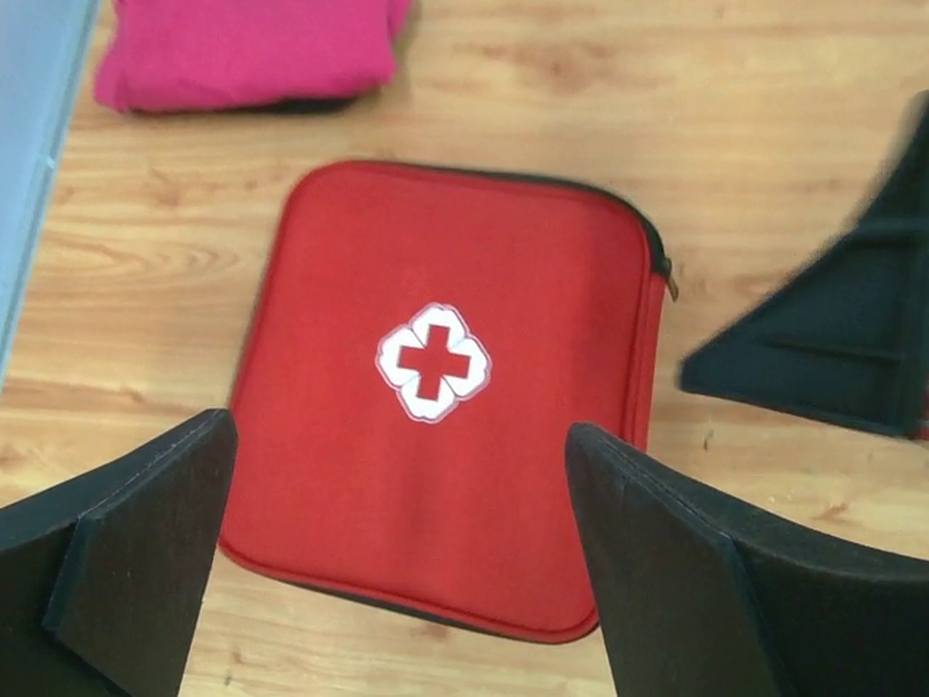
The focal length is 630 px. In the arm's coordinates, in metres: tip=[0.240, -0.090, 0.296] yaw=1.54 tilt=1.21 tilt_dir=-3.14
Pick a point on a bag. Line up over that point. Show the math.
Bag: at (455, 333)
Spot straight below the gripper: (430, 510)
Error right in the picture ≈ 0.012 m
Error up in the picture ≈ 0.093 m
Picture right, in the arm's axes = (cos(yaw), sin(yaw)) = (cos(1.54), sin(1.54)) = (0.031, 1.000)
Picture up, in the arm's axes = (-sin(yaw), cos(yaw)) = (-1.000, 0.031)
Move = error right × picture right + error up × picture up = 0.012 × (0.031, 1.000) + 0.093 × (-1.000, 0.031) = (-0.093, 0.015) m
New position = tip + move = (0.240, -0.090) + (-0.093, 0.015) = (0.147, -0.075) m
Distance to move = √((-0.093)² + 0.015²) = 0.094 m
Already lined up (within 0.02 m)? 0.094 ≥ 0.02, so no
